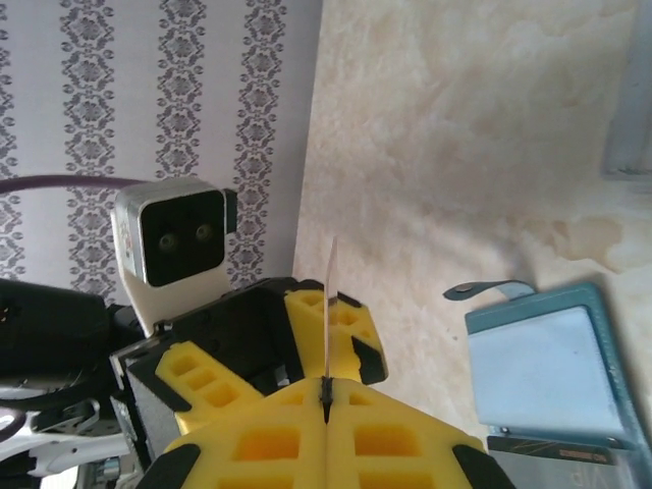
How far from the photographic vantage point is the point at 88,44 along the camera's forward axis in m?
0.603

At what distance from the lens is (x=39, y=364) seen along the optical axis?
0.676ft

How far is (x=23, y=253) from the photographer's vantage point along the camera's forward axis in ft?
2.102

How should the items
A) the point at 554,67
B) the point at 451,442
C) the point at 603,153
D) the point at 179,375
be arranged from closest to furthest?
1. the point at 451,442
2. the point at 179,375
3. the point at 603,153
4. the point at 554,67

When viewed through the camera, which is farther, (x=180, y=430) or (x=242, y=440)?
(x=180, y=430)

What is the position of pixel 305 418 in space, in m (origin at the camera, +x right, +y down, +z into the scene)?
(-0.004, 0.030, 0.071)

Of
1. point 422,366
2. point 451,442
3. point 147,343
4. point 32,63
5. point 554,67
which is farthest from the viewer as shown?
point 32,63

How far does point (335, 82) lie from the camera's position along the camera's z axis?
0.554 meters

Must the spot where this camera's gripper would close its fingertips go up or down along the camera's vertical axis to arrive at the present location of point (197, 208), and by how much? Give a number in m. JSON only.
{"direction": "up", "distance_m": 0.054}

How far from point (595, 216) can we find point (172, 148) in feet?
2.117

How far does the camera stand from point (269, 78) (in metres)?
0.708

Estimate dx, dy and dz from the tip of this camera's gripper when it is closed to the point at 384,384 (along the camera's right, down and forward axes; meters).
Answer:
(0.059, 0.104, 0.317)

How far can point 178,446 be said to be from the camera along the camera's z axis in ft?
0.207

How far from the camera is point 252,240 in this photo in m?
0.782

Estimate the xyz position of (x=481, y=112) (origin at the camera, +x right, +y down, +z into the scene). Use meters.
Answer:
(0.112, -0.099, 0.288)

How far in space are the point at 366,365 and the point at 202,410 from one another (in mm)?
71

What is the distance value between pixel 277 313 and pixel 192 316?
4.3 centimetres

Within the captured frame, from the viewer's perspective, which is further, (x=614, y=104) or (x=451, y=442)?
(x=614, y=104)

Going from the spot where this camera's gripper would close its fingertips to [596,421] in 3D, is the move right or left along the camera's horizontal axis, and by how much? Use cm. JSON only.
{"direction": "right", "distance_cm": 13.2}

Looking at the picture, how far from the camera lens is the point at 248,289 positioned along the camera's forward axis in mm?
212

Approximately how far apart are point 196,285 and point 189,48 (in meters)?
0.592

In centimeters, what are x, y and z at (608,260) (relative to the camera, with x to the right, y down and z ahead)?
(14.3, 0.6, 20.1)

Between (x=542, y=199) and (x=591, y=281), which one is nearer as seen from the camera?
(x=591, y=281)

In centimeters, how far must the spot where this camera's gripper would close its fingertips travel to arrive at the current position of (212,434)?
3.4

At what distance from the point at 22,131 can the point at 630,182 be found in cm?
75.0

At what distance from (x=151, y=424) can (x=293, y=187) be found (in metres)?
0.660

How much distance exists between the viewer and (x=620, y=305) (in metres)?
0.195
